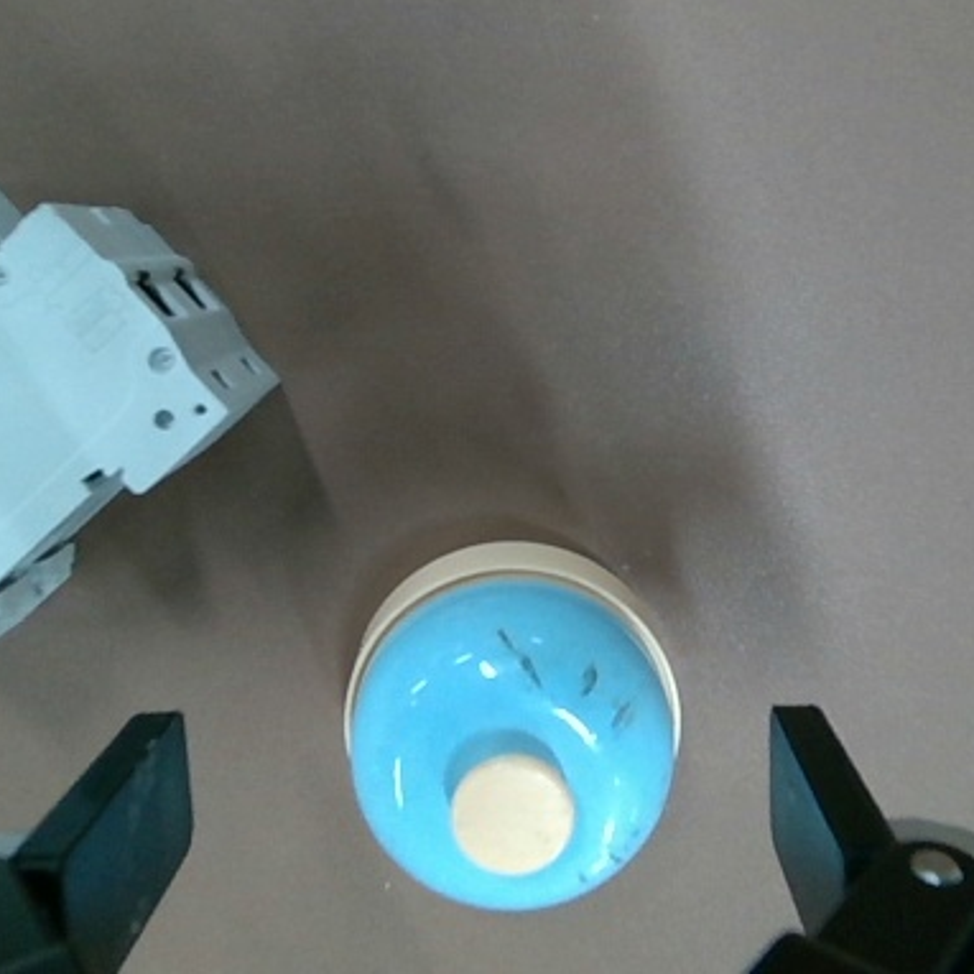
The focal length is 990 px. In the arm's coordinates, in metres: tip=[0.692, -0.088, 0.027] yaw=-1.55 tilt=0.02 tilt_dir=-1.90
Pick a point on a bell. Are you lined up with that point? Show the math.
Bell: at (516, 730)
Spot straight below the gripper: (478, 725)
Error right in the picture: about 0.007 m
Error up in the picture: about 0.001 m
Picture right, in the arm's axes = (cos(yaw), sin(yaw)) = (cos(-1.55), sin(-1.55)) = (0.021, -1.000)
Picture up, in the arm's axes = (-sin(yaw), cos(yaw)) = (1.000, 0.021)
Move = error right * picture right + error up * picture up = 0.007 * (0.021, -1.000) + 0.001 * (1.000, 0.021) = (0.001, -0.007) m
New position = tip + move = (0.692, -0.088) + (0.001, -0.007) = (0.693, -0.095) m
Distance to move = sqrt(0.001^2 + (-0.007)^2) = 0.007 m
Lined up (within 0.02 m)? 0.007 < 0.02, so yes
